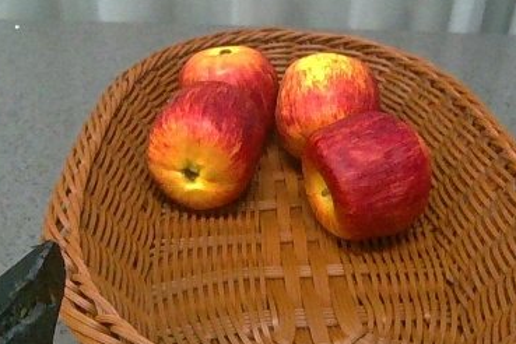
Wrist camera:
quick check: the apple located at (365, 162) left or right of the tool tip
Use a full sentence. Compared with the jaws, the apple located at (365, 162) is off to the right.
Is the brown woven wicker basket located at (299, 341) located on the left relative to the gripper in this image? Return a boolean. False
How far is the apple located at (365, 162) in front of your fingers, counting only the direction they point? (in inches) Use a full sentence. Moving straight along its axis, the tool tip reaches the level of the apple located at (365, 162) after 6.3 inches.
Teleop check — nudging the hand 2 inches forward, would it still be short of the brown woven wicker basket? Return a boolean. True
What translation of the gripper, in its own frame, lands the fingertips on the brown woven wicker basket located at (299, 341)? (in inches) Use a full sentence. It's 0.8 inches right, 5.6 inches down and 3.8 inches forward in the gripper's frame.
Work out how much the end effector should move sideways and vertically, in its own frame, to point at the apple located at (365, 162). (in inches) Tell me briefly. Go 2.2 inches right and 3.4 inches down.
